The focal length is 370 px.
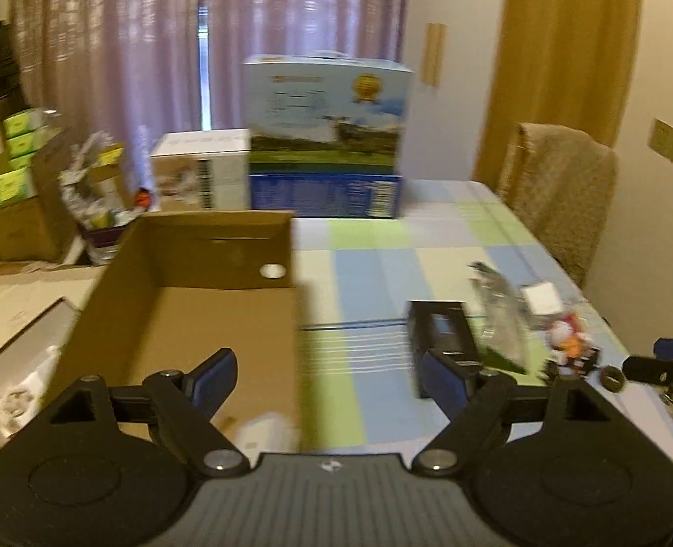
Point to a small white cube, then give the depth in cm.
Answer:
(540, 299), 50.3 cm

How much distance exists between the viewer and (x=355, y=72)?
529mm

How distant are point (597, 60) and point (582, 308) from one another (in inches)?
28.44

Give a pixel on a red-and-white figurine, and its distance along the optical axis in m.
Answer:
(569,338), 0.433 m

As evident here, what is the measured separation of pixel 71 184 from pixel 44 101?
2.836 ft

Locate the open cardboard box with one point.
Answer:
(194, 269)

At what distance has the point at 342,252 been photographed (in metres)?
0.616

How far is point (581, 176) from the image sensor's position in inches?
33.43

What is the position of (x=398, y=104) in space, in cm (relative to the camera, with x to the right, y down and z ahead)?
(10.5, -28.6, 57.0)

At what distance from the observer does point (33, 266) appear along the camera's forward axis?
2.946ft

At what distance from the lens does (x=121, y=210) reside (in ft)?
3.417

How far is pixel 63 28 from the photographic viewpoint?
1026mm

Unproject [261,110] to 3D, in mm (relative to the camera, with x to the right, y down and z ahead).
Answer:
(-122, -268, 551)

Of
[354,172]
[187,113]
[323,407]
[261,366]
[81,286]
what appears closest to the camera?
[323,407]

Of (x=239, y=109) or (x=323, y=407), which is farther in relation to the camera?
(x=239, y=109)

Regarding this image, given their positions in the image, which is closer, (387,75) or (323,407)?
(323,407)

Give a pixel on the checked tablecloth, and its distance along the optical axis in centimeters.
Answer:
(371, 259), 60.5 centimeters

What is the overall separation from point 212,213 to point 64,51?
1.593 metres

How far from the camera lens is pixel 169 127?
4.816 feet

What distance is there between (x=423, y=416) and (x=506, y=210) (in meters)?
0.593

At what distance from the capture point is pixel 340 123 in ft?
1.912
